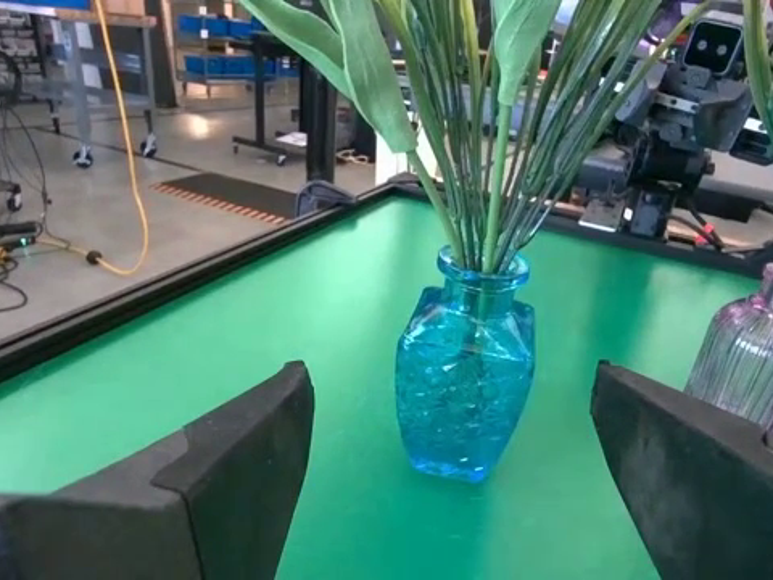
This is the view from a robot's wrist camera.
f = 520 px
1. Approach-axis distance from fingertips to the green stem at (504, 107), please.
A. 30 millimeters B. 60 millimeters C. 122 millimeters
C
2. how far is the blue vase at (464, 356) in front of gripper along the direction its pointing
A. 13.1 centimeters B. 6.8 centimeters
A
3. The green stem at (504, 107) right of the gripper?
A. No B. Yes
B
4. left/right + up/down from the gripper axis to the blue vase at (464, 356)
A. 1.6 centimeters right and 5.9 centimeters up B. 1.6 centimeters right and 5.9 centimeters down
B
